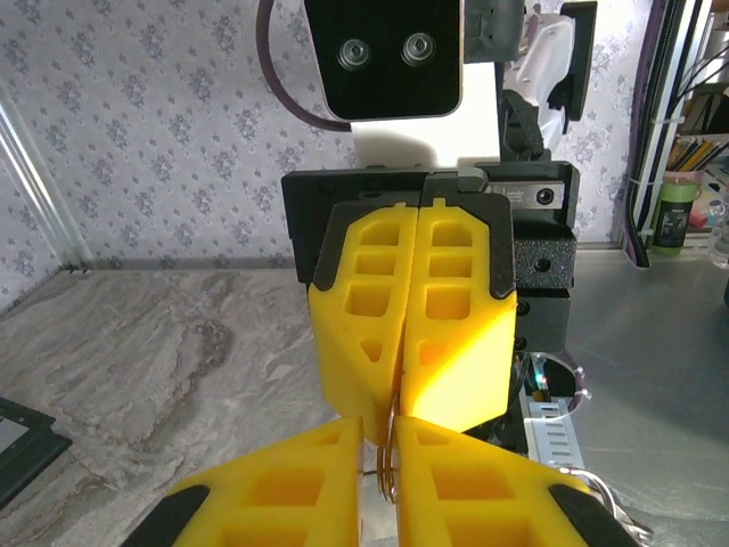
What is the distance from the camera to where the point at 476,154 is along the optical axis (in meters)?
0.16

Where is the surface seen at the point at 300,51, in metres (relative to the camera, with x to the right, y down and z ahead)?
(-0.101, -0.321, 0.642)

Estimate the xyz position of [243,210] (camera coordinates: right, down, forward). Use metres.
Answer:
(-0.227, -0.115, 0.800)

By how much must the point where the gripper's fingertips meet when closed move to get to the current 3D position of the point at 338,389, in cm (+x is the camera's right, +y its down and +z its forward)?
(-0.9, -0.8, 1.4)

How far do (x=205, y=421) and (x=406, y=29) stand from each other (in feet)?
1.61

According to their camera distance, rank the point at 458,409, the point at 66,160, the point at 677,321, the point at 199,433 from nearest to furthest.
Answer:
the point at 458,409
the point at 199,433
the point at 677,321
the point at 66,160

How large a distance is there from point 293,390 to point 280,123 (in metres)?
0.41

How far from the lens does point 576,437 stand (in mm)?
443

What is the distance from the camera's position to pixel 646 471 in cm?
40.4

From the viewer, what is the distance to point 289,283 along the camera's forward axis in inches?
28.50

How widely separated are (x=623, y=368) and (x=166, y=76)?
2.473 feet

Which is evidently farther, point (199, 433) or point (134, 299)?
point (134, 299)

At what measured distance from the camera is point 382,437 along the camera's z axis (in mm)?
95

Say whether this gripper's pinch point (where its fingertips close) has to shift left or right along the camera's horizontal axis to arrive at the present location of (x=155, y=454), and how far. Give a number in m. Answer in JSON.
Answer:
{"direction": "left", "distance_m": 0.230}

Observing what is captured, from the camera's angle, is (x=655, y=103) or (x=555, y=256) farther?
(x=655, y=103)

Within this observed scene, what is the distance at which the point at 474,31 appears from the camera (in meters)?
0.12

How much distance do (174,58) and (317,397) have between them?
21.46 inches

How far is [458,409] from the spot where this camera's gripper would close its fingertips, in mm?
20

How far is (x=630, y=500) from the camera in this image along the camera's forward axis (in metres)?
0.39

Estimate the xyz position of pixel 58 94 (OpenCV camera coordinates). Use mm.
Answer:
(-508, -294, 721)

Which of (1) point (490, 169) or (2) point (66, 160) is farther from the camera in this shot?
(2) point (66, 160)

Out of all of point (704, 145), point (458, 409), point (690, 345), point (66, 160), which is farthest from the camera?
point (66, 160)

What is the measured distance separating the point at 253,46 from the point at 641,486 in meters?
0.71

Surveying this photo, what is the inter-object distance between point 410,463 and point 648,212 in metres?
0.74

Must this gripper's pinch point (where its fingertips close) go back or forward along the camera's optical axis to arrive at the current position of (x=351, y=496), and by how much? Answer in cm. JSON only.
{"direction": "back", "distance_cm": 3.0}

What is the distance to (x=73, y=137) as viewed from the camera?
2.496ft

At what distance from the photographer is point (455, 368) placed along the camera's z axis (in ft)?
0.31
